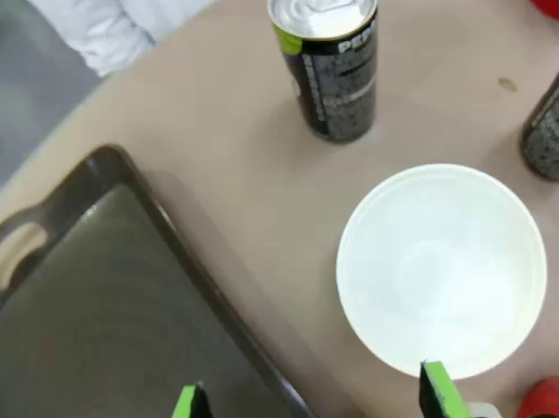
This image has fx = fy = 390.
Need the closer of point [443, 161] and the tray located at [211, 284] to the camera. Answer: the tray located at [211, 284]
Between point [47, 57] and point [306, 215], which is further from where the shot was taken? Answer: point [47, 57]
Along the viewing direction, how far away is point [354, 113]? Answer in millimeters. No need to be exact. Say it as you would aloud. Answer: two hundred thirty-eight millimetres
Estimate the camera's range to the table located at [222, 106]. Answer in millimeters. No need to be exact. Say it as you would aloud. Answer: two hundred seventy-nine millimetres
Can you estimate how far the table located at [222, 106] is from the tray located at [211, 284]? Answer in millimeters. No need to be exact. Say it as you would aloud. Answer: one hundred thirty-two millimetres
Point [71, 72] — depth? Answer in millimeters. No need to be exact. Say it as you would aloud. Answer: one thousand three hundred sixty millimetres
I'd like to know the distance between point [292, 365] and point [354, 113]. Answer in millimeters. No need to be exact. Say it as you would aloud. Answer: one hundred sixty-three millimetres
